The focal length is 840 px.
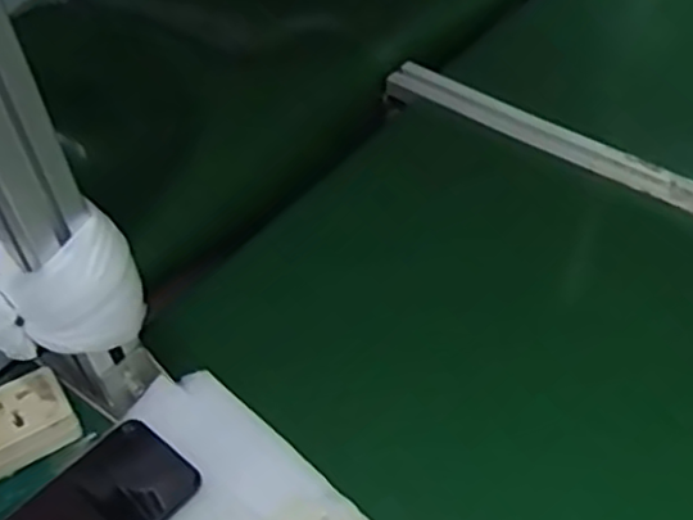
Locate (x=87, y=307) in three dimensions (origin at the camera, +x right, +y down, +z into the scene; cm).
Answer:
(-15.8, 2.9, 52.0)

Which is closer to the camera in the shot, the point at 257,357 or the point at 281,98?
the point at 257,357

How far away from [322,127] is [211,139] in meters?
0.112

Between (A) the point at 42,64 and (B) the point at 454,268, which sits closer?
(B) the point at 454,268

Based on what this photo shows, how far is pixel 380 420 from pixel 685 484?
291 millimetres

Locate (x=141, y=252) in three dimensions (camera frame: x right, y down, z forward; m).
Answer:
(-0.178, -0.006, 0.742)

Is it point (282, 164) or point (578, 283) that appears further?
point (282, 164)

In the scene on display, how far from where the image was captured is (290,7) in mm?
952

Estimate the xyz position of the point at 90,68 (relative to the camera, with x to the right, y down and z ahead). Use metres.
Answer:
(-0.251, -0.188, 0.848)

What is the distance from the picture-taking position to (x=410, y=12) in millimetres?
959

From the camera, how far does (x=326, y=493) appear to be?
544 mm

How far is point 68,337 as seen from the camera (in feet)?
1.725

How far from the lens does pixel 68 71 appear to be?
2.743 feet

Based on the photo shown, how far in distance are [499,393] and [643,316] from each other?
151 mm

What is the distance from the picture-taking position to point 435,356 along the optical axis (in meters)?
0.766

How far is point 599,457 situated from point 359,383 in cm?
24.1

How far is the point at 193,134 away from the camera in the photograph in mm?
844

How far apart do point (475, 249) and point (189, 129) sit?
316mm

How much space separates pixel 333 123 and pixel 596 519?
0.467 m

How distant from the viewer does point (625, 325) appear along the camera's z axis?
75.3cm

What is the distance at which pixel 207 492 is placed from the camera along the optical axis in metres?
0.549
